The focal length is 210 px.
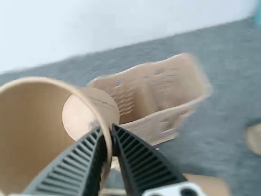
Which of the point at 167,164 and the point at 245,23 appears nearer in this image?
the point at 167,164

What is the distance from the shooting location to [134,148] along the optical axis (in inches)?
4.15

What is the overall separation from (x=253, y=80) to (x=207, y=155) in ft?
0.636

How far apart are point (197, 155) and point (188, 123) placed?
59 mm

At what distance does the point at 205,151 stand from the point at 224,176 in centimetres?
5.2

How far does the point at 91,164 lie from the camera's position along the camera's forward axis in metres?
0.095

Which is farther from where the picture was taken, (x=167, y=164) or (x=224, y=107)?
(x=224, y=107)

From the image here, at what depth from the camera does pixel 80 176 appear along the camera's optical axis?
8.7cm

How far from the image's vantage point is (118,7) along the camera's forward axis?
0.427 metres

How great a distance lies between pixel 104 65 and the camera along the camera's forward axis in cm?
49.7

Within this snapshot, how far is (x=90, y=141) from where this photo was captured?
4.41 inches

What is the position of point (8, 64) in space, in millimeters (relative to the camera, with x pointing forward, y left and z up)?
(473, 277, 77)

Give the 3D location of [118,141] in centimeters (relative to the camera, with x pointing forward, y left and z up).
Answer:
(11.3, 0.7, -2.4)

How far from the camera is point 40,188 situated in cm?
8.0

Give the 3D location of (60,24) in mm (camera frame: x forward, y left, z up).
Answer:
(426, 143, 150)

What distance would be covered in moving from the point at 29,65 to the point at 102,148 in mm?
446

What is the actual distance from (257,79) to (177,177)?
441 mm

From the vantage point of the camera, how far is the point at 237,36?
1.587ft

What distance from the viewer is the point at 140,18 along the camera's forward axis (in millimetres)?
458

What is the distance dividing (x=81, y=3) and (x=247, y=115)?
38.5 cm
